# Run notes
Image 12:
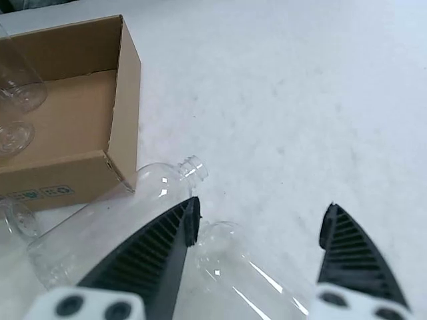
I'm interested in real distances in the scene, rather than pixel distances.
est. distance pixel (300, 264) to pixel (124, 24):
23.7 cm
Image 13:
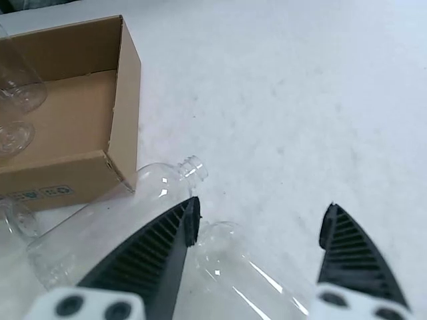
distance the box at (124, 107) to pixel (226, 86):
9.5 cm
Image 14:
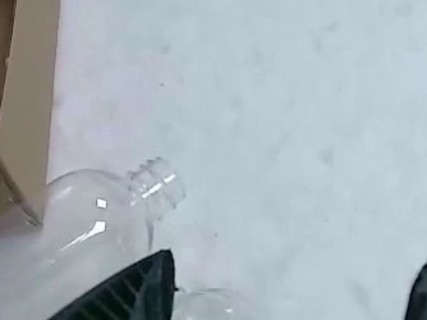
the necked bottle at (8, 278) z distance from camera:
20.7 cm
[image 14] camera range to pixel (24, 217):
20.8 cm
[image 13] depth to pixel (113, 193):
21.7 cm
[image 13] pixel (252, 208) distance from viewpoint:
20.6 cm
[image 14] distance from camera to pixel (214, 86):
25.1 cm
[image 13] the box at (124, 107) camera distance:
22.5 cm
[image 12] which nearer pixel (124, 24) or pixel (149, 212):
pixel (149, 212)
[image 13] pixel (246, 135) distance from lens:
24.0 cm
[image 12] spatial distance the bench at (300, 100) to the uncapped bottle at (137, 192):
15.2 cm
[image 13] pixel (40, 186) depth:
20.1 cm
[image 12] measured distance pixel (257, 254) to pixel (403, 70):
20.2 cm
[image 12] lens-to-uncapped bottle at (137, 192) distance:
22.1 cm
